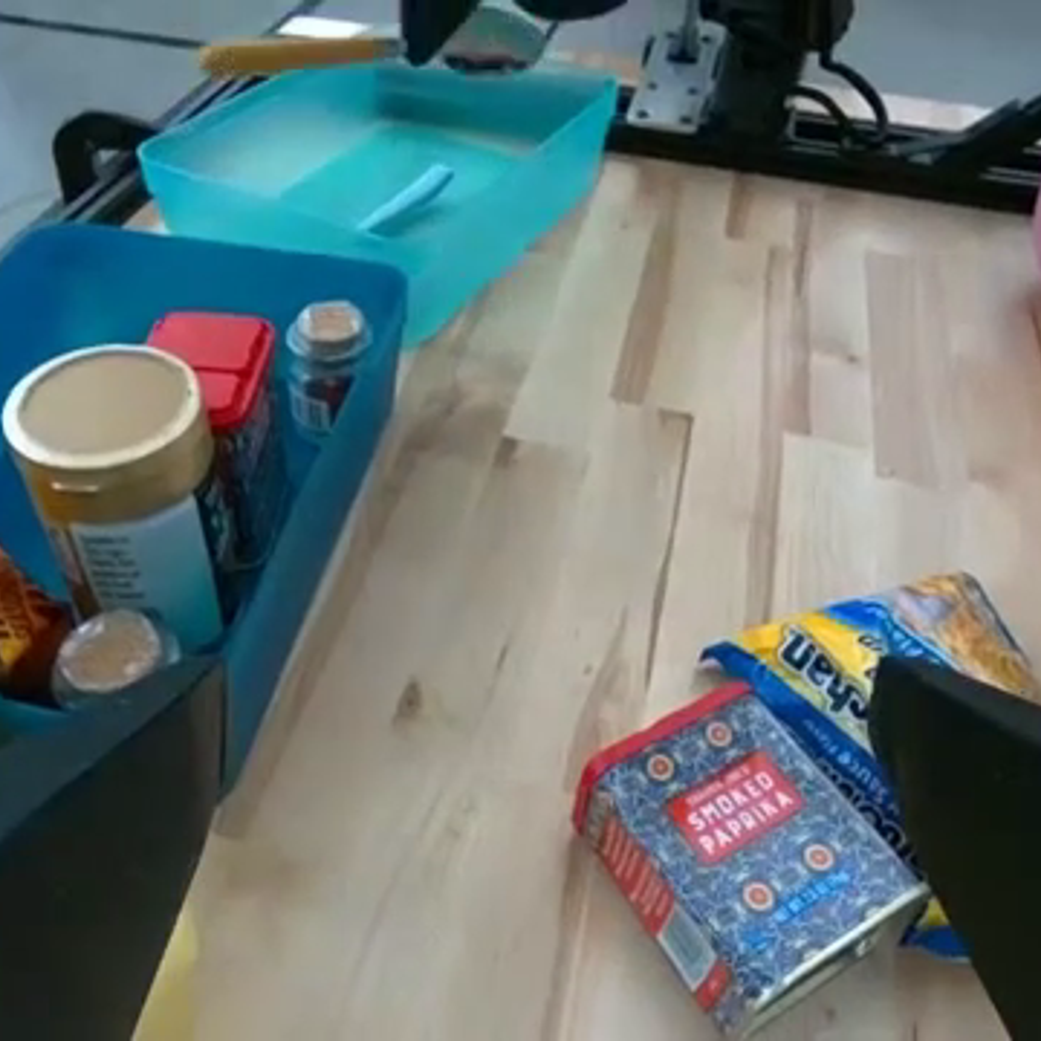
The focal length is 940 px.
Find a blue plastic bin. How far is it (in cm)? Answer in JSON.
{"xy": [302, 154], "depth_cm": 61.8}
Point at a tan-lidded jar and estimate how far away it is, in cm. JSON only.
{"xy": [108, 438], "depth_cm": 28.3}
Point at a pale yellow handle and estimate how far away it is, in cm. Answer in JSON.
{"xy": [365, 47], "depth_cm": 54.7}
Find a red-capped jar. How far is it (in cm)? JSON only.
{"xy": [218, 342], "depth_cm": 35.5}
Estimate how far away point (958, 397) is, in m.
0.485
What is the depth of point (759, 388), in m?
0.485
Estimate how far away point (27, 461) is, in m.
0.269
